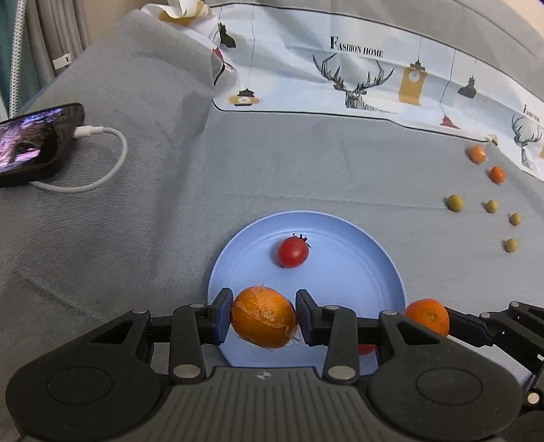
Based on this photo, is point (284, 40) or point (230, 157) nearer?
point (230, 157)

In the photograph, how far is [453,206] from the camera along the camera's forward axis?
360mm

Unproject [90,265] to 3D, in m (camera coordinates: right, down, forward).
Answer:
(-0.131, 0.031, 0.156)

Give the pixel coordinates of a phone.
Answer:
[28,143]

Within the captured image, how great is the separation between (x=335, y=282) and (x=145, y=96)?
0.934 ft

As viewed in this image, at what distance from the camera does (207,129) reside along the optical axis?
0.401 metres

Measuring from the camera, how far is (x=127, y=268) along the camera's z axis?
0.193m

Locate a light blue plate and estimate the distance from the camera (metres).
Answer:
[344,277], 0.273 metres

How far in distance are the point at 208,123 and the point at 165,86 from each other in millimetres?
148

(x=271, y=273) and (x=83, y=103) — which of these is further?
(x=271, y=273)

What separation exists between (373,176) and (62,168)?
1.281ft

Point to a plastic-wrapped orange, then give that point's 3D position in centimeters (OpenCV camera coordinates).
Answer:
(262,321), at (-0.4, 4.8, 12.0)

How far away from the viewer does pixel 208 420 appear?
0.041m

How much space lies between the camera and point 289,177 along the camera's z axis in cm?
36.4

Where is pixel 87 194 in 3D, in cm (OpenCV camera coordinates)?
(-13.4, -2.1, 15.8)

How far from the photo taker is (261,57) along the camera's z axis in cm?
47.6

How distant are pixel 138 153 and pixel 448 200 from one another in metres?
0.446

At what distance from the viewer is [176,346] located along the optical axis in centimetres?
6.9

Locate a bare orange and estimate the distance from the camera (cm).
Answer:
(429, 315), 14.0 cm

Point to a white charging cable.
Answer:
(125,149)

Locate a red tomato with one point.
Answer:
(292, 251)

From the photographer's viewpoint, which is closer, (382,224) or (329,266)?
(329,266)

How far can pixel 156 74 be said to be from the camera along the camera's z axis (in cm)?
25.6
